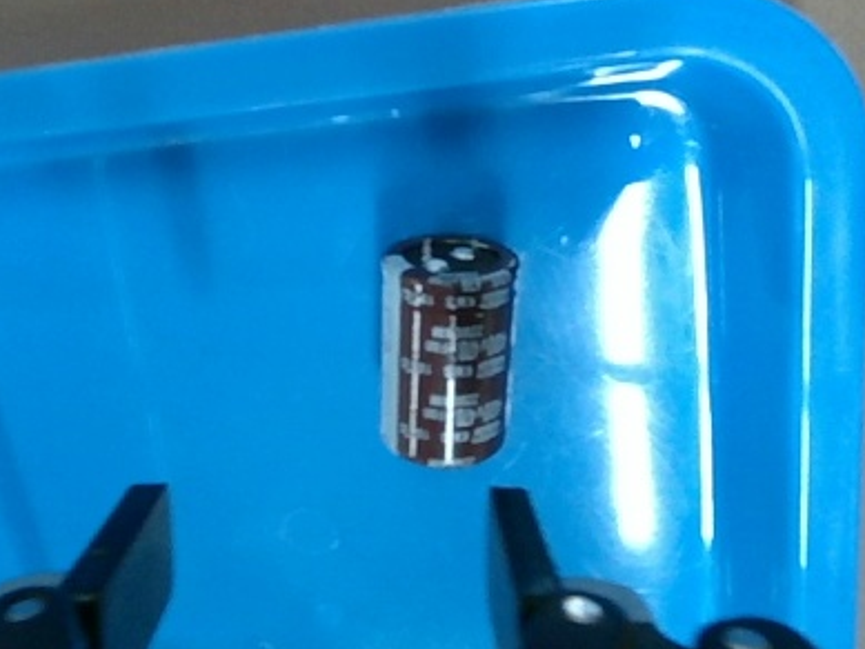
the capacitor @ (448, 352) est. width: 3 centimetres
the capacitor @ (448, 352) longest dimension: 5 centimetres
